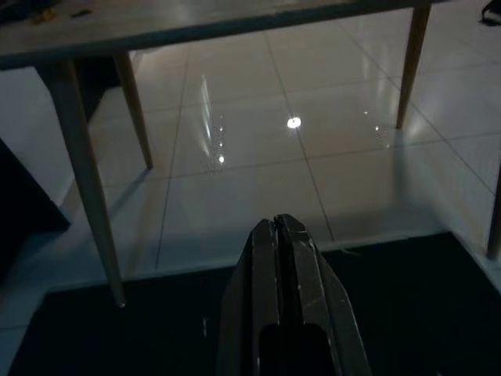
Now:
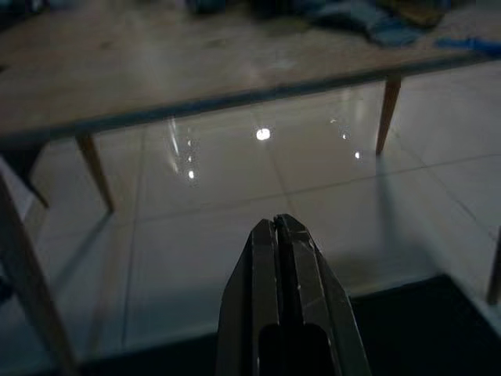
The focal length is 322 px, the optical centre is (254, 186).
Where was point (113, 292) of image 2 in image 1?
[150, 230]
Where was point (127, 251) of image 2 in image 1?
[162, 199]
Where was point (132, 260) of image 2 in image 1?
[167, 206]
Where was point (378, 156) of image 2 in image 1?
[397, 130]
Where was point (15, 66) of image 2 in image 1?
[98, 8]
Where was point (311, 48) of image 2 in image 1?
out of view
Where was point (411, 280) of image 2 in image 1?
[416, 235]
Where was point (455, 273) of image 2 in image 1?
[459, 231]
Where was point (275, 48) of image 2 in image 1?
out of view
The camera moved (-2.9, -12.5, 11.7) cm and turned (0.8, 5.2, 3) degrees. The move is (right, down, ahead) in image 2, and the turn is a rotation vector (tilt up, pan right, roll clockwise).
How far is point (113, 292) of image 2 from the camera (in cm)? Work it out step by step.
In image 1: (150, 230)
Lens distortion: small
With the camera's turn undone = (150, 230) rotated by (-0.8, -5.2, -3) degrees = (119, 243)
Parallax in y = 243 − 292 = -49 px
Pixels from centre = 243 − 186 = 57 px
Depth = (focal length × move down − pixels from centre × move ahead) / parallax = (322 × (-12.5) − 57 × 11.7) / (-49) = (-4025 − 666.9) / (-49) = -4691.9 / (-49) = 95.8 cm
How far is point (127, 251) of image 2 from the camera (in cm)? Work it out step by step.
In image 1: (162, 199)
Lens distortion: small
With the camera's turn undone = (162, 199) rotated by (-0.8, -5.2, -3) degrees = (130, 210)
Parallax in y = 210 − 251 = -41 px
Pixels from centre = 210 − 186 = 24 px
Depth = (focal length × move down − pixels from centre × move ahead) / parallax = (322 × (-12.5) − 24 × 11.7) / (-41) = (-4025 − 280.8) / (-41) = -4305.8 / (-41) = 105.0 cm
